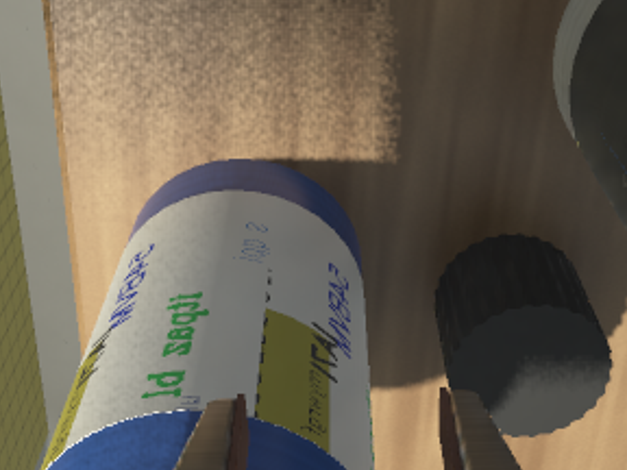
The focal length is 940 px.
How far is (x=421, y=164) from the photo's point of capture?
0.19 m

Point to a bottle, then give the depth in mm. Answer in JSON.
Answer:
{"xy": [192, 336], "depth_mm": 139}

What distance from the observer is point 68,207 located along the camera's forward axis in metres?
0.20

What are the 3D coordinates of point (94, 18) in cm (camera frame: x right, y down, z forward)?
(-4.1, -4.1, 18.1)

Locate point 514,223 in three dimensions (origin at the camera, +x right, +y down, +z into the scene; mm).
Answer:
(43, -3, 200)

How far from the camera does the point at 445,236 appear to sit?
7.96 inches

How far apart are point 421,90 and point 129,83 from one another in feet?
0.19

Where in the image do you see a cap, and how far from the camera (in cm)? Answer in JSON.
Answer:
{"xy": [521, 334], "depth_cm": 18.0}

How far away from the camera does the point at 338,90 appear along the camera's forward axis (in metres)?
0.19

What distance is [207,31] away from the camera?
18.2cm

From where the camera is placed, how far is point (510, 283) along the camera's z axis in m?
0.18

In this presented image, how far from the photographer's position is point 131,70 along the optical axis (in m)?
0.19

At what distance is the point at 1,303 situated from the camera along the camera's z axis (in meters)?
1.16
